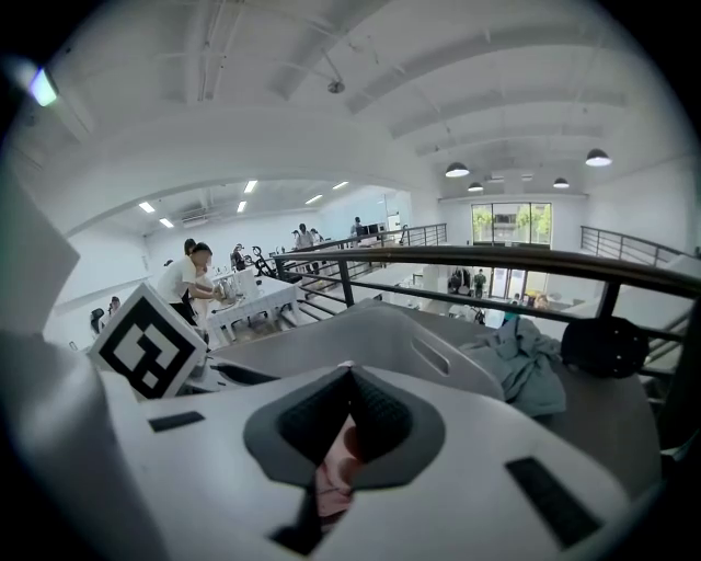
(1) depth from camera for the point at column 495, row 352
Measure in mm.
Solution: Looks like 276 mm.
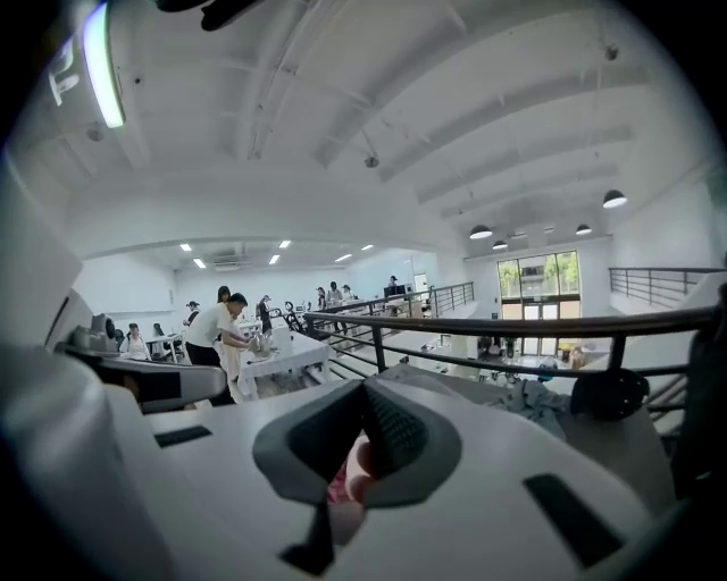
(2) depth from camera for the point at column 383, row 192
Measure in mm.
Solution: Looks like 3536 mm.
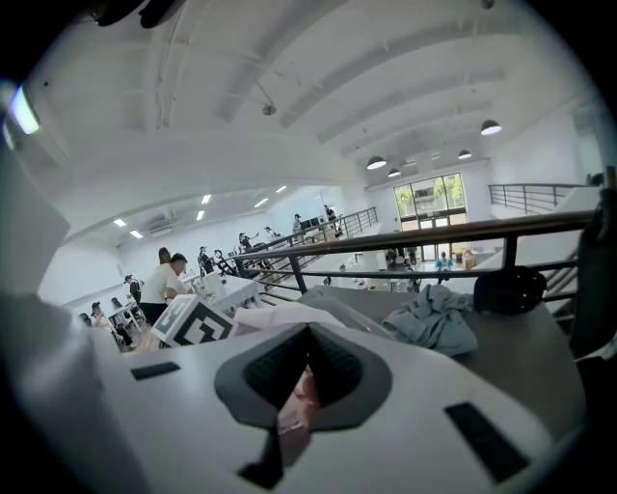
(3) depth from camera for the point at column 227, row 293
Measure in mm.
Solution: Looks like 1333 mm.
